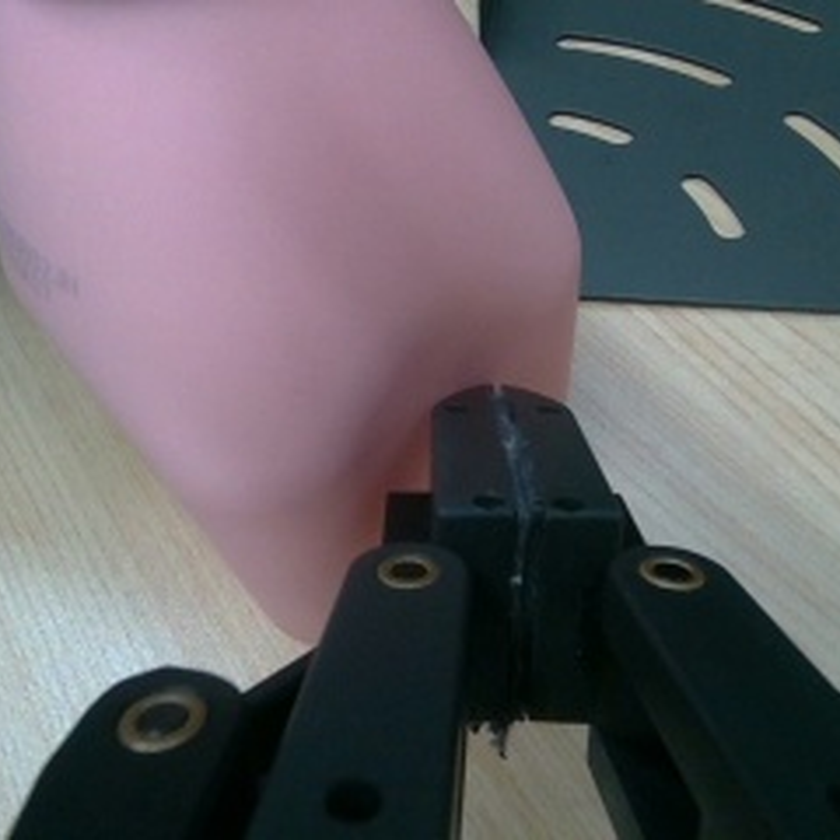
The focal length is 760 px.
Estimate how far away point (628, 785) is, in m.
0.07
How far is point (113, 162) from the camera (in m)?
0.09
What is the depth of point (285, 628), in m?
0.13
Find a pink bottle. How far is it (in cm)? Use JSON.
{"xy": [274, 264], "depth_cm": 8.7}
